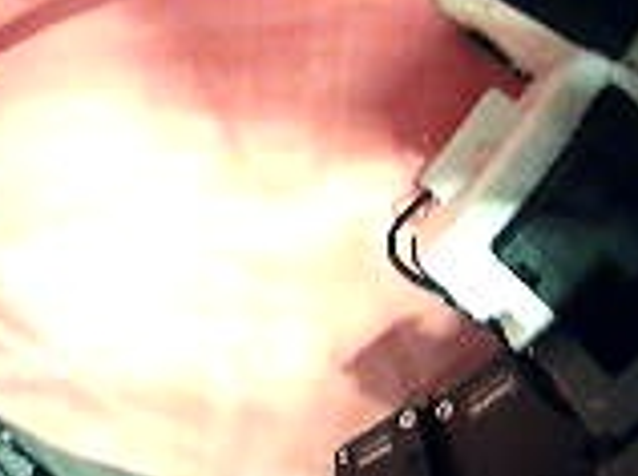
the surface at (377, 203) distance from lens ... 8.3 cm
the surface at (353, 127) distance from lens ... 7.9 cm
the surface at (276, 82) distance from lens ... 7.9 cm
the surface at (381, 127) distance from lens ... 7.7 cm
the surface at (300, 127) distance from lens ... 8.2 cm
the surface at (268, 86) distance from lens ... 8.0 cm
